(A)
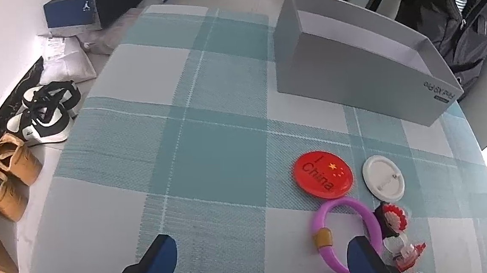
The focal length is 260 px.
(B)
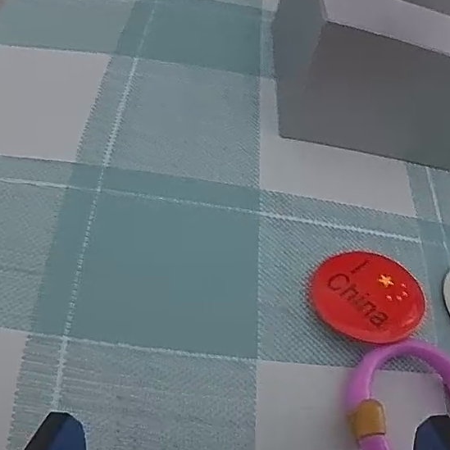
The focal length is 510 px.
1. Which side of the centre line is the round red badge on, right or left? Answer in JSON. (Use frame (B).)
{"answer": "right"}
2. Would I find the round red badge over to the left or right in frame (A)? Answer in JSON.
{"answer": "right"}
